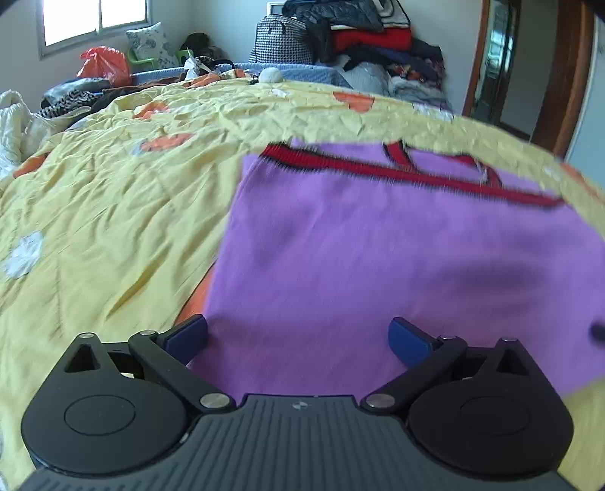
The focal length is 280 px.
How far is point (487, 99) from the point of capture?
2.962 m

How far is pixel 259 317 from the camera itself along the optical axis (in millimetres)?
154

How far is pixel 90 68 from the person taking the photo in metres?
0.859

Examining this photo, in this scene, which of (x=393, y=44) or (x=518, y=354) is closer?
(x=518, y=354)

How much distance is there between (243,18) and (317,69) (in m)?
2.021

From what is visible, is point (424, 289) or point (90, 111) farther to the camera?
point (90, 111)

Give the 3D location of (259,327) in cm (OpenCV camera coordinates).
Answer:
(-2.1, 4.1, 15.0)

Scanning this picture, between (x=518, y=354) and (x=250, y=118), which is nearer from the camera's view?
(x=518, y=354)

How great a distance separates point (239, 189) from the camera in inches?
8.92

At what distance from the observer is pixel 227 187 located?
255 millimetres

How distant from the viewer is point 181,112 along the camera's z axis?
1.402 feet

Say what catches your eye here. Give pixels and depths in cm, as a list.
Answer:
- yellow bedspread (95,208): 23.0 cm

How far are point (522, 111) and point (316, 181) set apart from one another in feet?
14.111

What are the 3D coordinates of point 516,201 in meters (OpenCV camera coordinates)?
(0.246, -0.058, 0.244)

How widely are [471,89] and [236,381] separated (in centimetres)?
256.0

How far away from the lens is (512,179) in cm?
30.6

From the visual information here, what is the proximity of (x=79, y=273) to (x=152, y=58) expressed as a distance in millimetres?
2225

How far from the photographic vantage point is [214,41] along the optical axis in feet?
6.962
